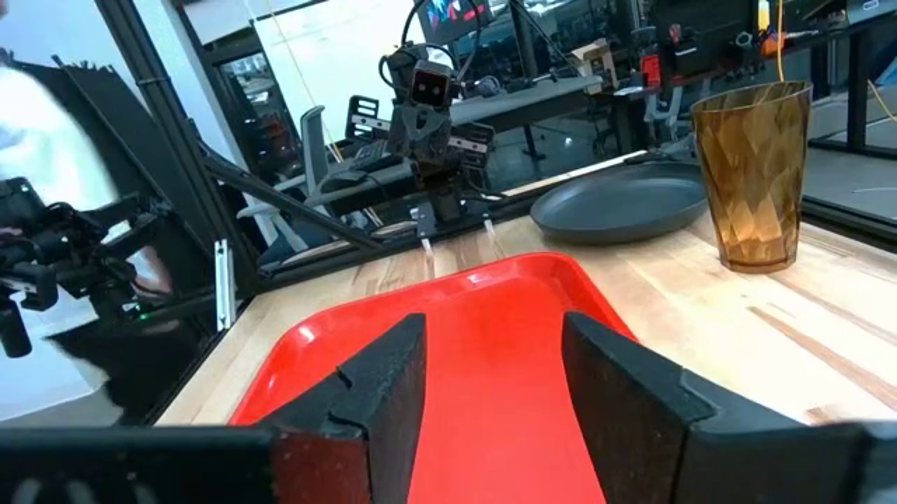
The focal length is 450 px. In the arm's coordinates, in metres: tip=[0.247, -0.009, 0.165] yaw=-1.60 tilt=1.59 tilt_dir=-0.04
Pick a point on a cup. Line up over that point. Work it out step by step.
Cup: pixel (757, 174)
Spot straight below the gripper: below the image
Offset right in the image: about 0.242 m
Offset up in the image: about 0.296 m
Image right, in the arm's axes = (cos(yaw), sin(yaw)) = (cos(-1.60), sin(-1.60)) = (-0.029, -1.000)
Image up, in the arm's axes = (-sin(yaw), cos(yaw)) = (1.000, -0.029)
Move = offset right * image right + offset up * image up = 0.242 * (-0.029, -1.000) + 0.296 * (1.000, -0.029) = (0.289, -0.251) m
Goal = tip + move = (0.247, -0.009) + (0.289, -0.251) = (0.536, -0.260) m
Length of the move = sqrt(0.289^2 + (-0.251)^2) = 0.383 m
Already lined up (within 0.02 m)? 0.383 >= 0.02, so no
